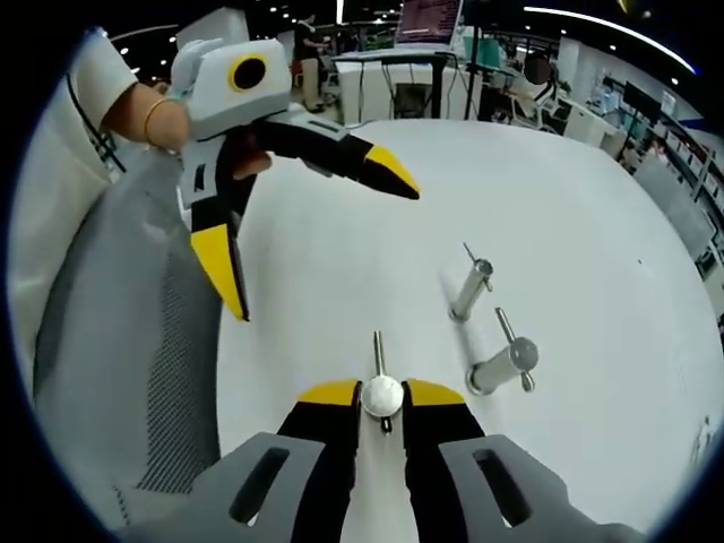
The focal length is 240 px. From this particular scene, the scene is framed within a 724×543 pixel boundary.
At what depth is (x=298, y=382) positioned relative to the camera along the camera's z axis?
15.9cm

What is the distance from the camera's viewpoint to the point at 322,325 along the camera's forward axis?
0.611ft

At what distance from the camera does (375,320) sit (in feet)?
0.614

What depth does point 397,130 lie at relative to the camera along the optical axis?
41.6cm

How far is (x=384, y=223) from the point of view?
25.2 cm

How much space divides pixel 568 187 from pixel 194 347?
0.599 meters

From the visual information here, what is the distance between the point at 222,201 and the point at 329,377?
13.6 centimetres

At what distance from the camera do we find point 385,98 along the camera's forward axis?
154.4cm

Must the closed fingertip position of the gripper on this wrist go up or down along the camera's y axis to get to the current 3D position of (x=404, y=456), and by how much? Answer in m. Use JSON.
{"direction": "down", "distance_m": 0.059}

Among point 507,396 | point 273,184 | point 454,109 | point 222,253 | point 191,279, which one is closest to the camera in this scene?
point 222,253

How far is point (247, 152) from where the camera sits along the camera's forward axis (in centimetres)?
15.3

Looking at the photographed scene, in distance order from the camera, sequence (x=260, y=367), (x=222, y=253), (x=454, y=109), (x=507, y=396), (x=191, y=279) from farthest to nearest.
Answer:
1. (x=454, y=109)
2. (x=191, y=279)
3. (x=260, y=367)
4. (x=507, y=396)
5. (x=222, y=253)

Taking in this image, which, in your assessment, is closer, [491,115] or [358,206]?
[358,206]

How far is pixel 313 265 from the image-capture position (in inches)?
8.75

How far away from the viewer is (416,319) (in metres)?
0.186

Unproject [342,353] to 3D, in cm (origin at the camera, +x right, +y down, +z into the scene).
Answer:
(-2.4, 5.8, 17.2)

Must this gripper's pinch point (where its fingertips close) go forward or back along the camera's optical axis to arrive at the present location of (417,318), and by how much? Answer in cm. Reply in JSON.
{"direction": "forward", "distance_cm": 6.1}

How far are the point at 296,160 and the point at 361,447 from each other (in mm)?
404

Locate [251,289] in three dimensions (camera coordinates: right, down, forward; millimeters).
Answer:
(-118, 12, 209)

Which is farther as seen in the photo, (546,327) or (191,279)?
(191,279)

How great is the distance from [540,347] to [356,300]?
16.5cm

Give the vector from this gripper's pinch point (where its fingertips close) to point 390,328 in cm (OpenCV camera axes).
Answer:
(0.9, -2.1, 5.7)

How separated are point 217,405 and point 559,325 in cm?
30.7

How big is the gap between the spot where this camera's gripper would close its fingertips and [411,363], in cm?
4.6

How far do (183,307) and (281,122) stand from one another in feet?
0.652

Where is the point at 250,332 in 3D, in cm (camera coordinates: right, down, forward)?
(-10.6, 4.8, 18.3)

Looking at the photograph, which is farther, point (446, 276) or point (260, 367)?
point (446, 276)
